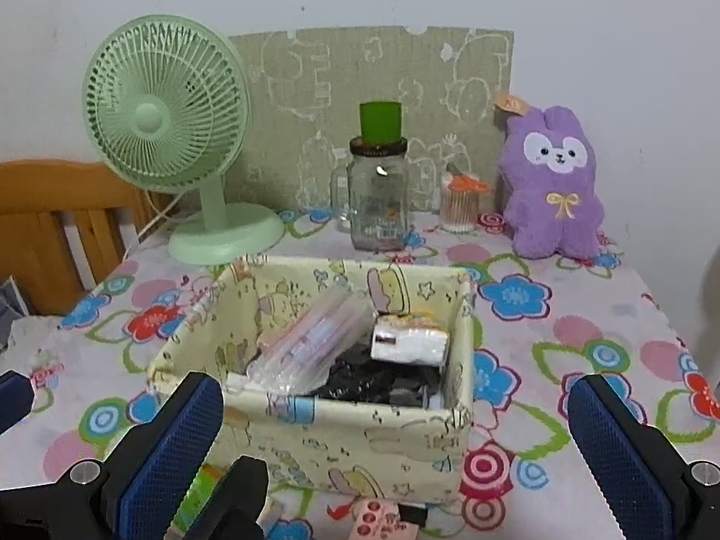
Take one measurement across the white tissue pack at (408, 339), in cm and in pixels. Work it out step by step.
Actual span ≈ 5.1 cm
Opposite edges: (371, 335), (448, 345)
Span in pixels = √((448 − 371)² + (345 − 335)²) = 78 px
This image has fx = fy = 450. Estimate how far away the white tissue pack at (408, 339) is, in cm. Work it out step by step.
Depth = focal length × actual span ÷ span in pixels = 450 × 5.1 ÷ 78 = 29.4 cm
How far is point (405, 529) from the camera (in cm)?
24.0
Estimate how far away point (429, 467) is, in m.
0.24
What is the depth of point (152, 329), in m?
0.42
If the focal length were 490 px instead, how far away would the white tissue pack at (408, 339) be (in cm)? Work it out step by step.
Depth = focal length × actual span ÷ span in pixels = 490 × 5.1 ÷ 78 = 32.0 cm
